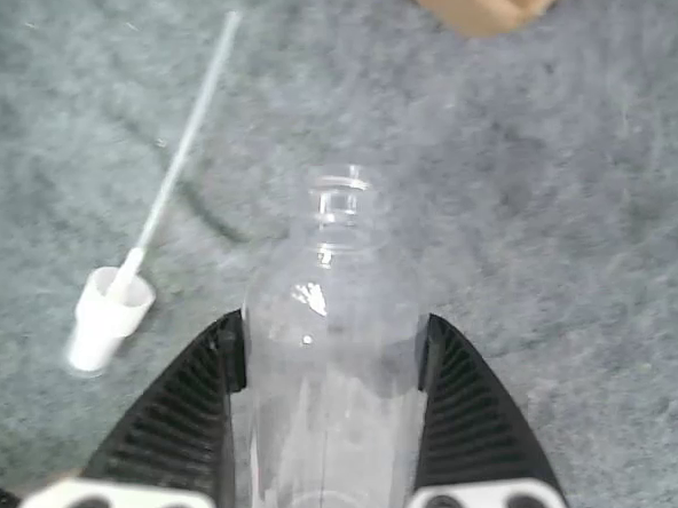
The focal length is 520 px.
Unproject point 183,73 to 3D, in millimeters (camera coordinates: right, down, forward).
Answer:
(-54, -63, 181)

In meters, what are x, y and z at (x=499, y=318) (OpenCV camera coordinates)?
(0.068, 0.027, 0.220)

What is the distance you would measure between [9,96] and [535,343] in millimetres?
224

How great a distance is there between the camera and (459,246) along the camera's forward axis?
208 millimetres

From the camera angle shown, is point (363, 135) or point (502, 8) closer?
point (502, 8)

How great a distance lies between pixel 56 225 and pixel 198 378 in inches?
4.88

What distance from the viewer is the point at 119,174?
192mm

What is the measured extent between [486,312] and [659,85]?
10.7 centimetres

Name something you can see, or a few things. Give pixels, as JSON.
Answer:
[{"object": "uncapped bottle", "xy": [334, 270]}]

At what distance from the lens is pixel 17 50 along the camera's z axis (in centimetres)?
17.6

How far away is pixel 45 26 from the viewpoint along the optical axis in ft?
0.57

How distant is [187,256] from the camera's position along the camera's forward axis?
204mm

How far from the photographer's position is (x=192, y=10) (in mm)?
174

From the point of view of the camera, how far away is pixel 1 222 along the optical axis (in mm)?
196

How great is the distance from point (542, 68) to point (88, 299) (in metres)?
0.19

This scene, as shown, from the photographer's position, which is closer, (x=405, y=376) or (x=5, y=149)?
(x=405, y=376)

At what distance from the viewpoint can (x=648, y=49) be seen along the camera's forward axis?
0.19 meters
